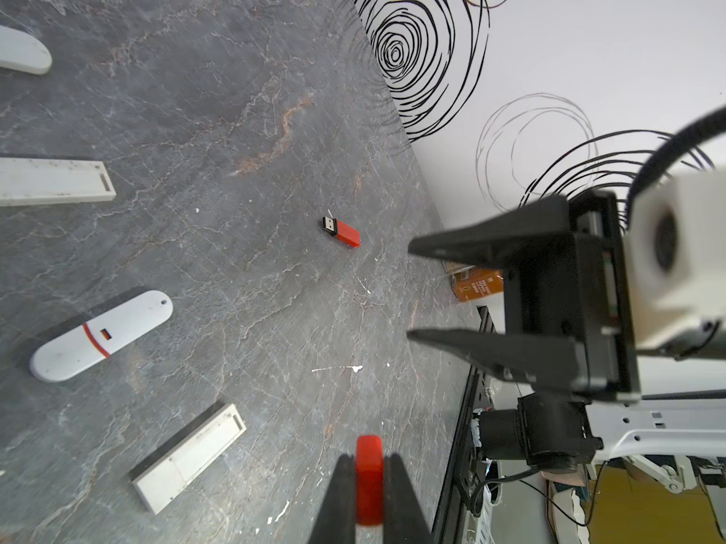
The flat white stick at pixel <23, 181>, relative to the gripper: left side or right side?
left
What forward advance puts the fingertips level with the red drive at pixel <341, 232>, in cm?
25.4 centimetres
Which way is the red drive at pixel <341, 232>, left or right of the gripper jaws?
left
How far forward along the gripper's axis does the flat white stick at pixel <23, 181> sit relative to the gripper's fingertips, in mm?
83 millimetres
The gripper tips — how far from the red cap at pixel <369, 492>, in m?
0.009 metres
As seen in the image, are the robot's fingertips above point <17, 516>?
yes
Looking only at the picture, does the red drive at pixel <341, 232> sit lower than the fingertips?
no
